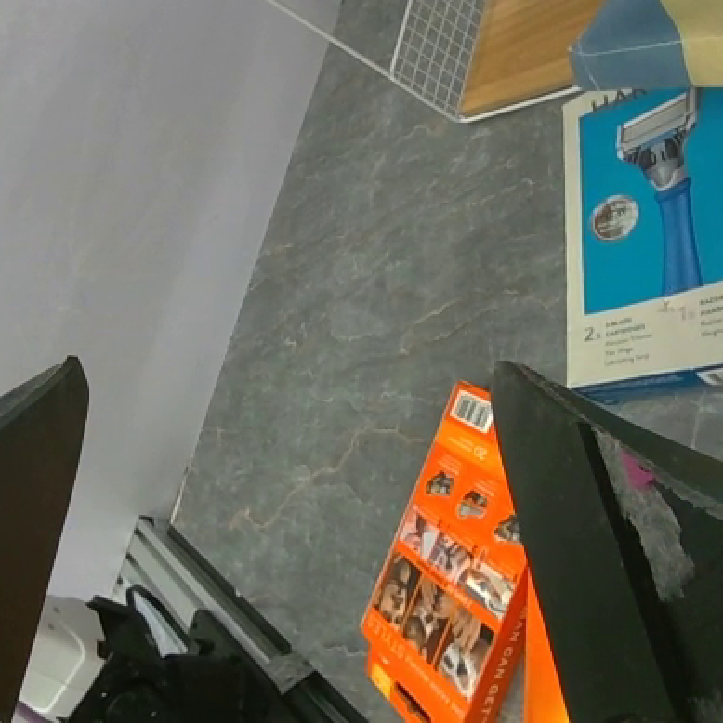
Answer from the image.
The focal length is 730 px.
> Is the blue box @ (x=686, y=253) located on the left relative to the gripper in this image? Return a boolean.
false
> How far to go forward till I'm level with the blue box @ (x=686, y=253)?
approx. 0.159m
